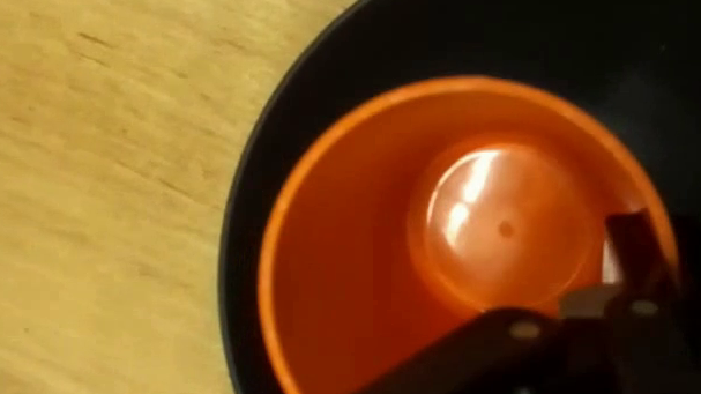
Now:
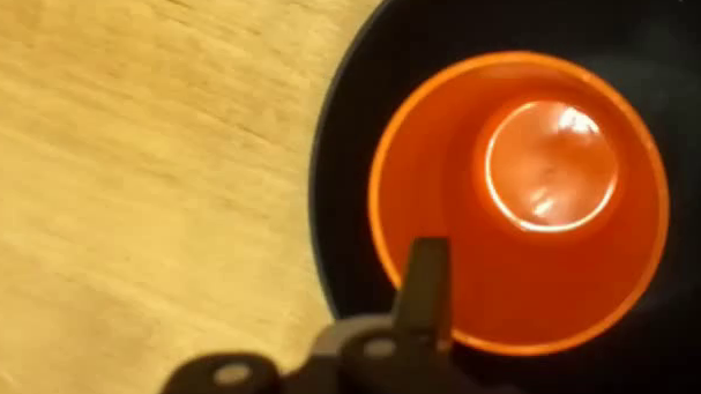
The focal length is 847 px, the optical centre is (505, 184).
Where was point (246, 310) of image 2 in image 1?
[162, 392]
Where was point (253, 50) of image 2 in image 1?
[179, 95]
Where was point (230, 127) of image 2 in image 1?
[150, 182]
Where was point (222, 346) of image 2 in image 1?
out of view
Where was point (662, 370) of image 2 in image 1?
out of view
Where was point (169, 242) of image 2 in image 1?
[76, 311]
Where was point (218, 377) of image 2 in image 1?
on the gripper
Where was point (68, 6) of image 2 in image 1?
out of view
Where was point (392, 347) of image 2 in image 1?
on the gripper
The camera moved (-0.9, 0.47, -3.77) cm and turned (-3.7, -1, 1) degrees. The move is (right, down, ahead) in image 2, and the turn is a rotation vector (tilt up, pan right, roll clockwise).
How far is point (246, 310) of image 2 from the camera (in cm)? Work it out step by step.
Match in image 1: (162, 392)
Lens distortion: small
Corrected for the turn = (162, 392) rotated by (3.7, 1, -1) degrees = (187, 339)
Disparity in x = 187 − 246 = -59 px
Pixels from centre = 187 − 505 = -318 px
Depth = (focal length × move right − pixels from centre × move ahead) ÷ disparity = (847 × (-0.9) − (-318) × (-3.77)) ÷ (-59) = (-762.3 − 1198.86) ÷ (-59) = -1961.16 ÷ (-59) = 33.2 cm
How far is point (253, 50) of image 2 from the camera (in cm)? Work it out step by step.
Match in image 1: (179, 95)
Lens distortion: small
Corrected for the turn = (179, 95) rotated by (3.7, 1, -1) degrees = (191, 46)
Disparity in x = 191 − 253 = -62 px
Pixels from centre = 191 − 505 = -314 px
Depth = (focal length × move right − pixels from centre × move ahead) ÷ disparity = (847 × (-0.9) − (-314) × (-3.77)) ÷ (-62) = (-762.3 − 1183.78) ÷ (-62) = -1946.08 ÷ (-62) = 31.4 cm
